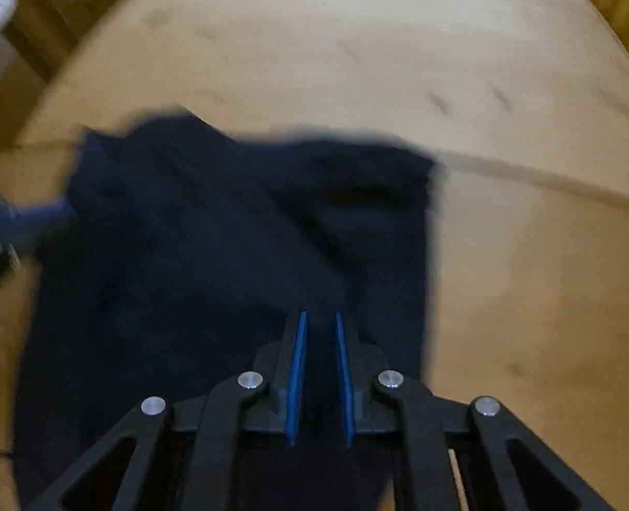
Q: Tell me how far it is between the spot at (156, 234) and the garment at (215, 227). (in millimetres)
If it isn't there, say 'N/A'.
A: 40 mm.
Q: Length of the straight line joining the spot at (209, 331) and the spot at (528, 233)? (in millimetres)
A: 208 mm.
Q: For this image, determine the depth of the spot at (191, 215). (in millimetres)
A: 181 mm.
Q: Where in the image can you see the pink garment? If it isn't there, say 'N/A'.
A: N/A
